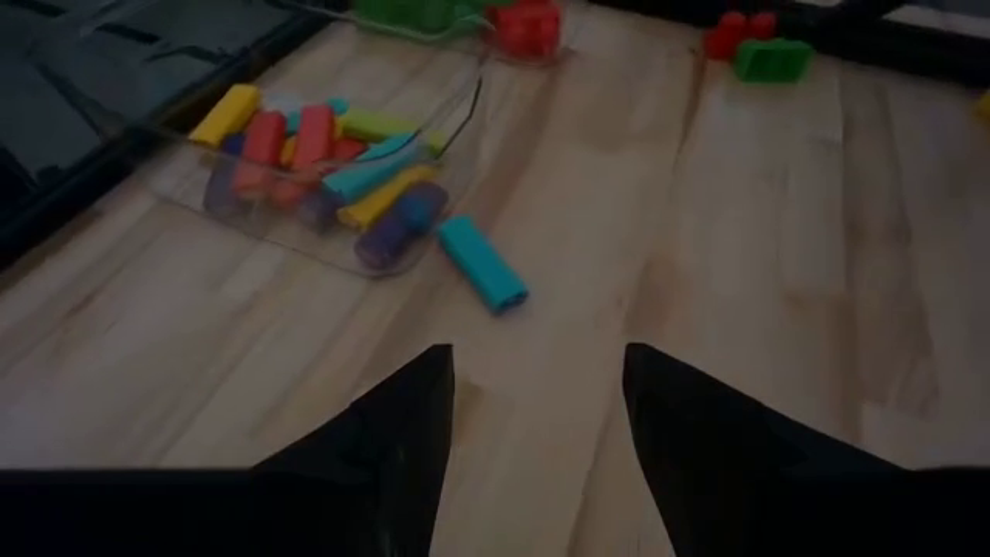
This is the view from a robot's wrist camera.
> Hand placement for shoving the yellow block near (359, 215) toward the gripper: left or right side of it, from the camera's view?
Left
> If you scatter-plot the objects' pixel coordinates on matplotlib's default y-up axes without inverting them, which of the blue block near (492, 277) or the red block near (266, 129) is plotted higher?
The blue block
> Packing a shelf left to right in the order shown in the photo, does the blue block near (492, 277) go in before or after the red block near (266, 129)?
After
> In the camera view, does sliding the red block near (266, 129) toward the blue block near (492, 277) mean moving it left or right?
Right
